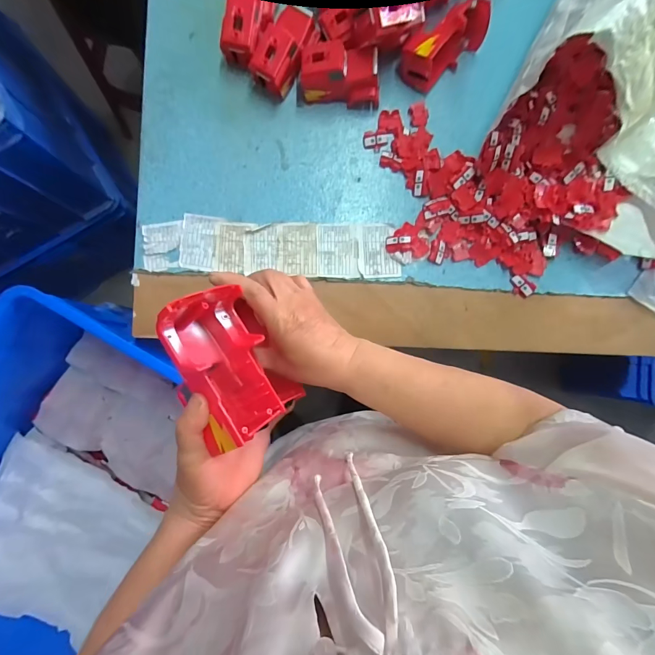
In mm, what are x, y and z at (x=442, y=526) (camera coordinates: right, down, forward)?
(61, 107, 182)

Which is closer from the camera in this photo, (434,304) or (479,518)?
(479,518)

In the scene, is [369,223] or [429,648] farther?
[369,223]

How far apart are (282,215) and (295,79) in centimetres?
21.3

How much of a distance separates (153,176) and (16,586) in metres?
0.780

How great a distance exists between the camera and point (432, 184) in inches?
22.25

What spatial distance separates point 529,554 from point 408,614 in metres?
0.064

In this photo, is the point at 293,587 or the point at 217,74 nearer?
the point at 293,587

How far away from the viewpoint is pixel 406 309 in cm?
55.4

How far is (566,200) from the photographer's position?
533 mm

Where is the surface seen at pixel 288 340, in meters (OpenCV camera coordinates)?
(-0.035, 0.013, 0.312)

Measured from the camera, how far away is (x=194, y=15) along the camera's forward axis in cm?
56.7

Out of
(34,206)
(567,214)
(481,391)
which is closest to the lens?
(481,391)

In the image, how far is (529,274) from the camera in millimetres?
564

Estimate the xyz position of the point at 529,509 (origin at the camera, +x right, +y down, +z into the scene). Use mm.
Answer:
(114, 103, 192)

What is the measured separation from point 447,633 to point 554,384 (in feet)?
4.459

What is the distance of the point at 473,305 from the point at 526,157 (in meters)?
0.228

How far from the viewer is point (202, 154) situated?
56.4cm

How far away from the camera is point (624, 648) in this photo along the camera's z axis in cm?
12.1

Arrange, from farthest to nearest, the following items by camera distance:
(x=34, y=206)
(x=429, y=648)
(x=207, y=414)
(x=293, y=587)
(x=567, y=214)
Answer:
(x=34, y=206) → (x=567, y=214) → (x=207, y=414) → (x=293, y=587) → (x=429, y=648)

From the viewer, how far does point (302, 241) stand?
0.561 m

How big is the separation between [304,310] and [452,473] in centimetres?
18.1

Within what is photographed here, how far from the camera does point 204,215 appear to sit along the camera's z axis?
55.7 centimetres
